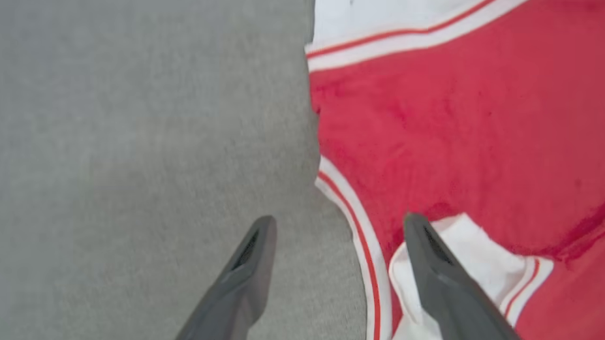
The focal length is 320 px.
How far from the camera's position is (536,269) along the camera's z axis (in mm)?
182

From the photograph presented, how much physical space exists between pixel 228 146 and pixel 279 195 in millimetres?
52

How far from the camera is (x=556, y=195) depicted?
18.9 cm

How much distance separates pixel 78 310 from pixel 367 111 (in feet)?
0.828

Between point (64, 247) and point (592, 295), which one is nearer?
point (592, 295)

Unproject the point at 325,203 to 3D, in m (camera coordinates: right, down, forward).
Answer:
(0.016, 0.023, 0.218)

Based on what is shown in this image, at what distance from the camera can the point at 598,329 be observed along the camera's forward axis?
182mm

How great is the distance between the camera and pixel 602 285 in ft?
0.583

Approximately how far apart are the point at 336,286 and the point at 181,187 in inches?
5.09

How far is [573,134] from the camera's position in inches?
7.50

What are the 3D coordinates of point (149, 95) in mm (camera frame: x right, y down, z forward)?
(-115, -56, 260)

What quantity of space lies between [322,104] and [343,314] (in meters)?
0.141

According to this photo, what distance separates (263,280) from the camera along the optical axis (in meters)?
0.091

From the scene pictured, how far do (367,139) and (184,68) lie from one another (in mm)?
150

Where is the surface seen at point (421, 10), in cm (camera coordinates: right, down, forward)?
(8.5, -11.5, 22.3)

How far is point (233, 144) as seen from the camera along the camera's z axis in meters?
0.238

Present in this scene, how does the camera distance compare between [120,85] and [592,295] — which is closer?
[592,295]

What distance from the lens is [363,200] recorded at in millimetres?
211

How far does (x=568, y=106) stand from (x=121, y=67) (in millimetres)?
327

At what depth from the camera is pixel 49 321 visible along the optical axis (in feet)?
0.836
